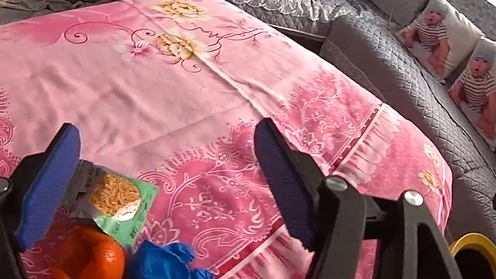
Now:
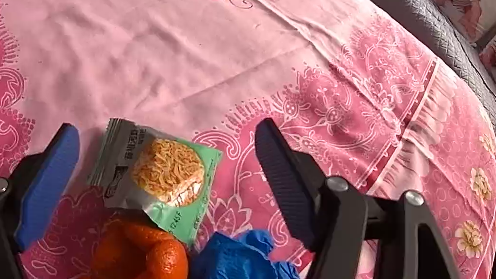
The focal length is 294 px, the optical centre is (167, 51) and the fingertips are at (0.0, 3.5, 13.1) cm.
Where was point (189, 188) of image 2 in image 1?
[127, 209]
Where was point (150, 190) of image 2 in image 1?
[99, 207]
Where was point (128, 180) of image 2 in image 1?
[85, 201]
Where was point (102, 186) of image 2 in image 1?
[68, 205]
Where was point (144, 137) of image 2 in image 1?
[99, 172]
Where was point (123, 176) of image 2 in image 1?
[82, 198]
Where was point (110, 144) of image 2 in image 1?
[76, 178]
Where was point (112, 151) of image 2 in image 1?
[77, 182]
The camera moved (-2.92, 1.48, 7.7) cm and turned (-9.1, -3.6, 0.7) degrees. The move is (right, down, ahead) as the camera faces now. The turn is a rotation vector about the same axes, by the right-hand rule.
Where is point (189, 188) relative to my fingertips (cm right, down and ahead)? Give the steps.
Match in image 1: (127, 209)
Lens distortion: too large to triangulate
Depth by eye ≈ 15.4 cm
Right of the camera ≈ 1.2 cm
Down from the camera ≈ 7.8 cm
From the fingertips = (right, down, depth) − fingertips = (1.2, 7.8, 15.4) − (0.0, 3.5, 13.1) = (1.2, 4.3, 2.3) cm
Would closing now pinch that exact spot? no
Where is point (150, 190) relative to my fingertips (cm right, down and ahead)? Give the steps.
Match in image 1: (99, 207)
Lens distortion: too large to triangulate
Depth by eye ≈ 14.2 cm
Right of the camera ≈ -0.9 cm
Down from the camera ≈ 7.3 cm
From the fingertips = (right, down, depth) − fingertips = (-0.9, 7.3, 14.2) − (0.0, 3.5, 13.1) = (-0.9, 3.8, 1.1) cm
Would closing now pinch that exact spot? no
